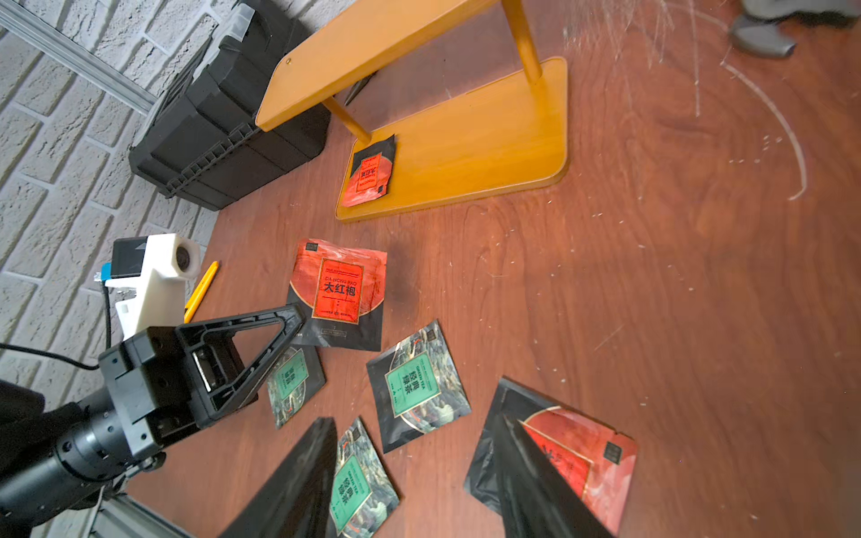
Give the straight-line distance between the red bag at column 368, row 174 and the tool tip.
14.2 inches
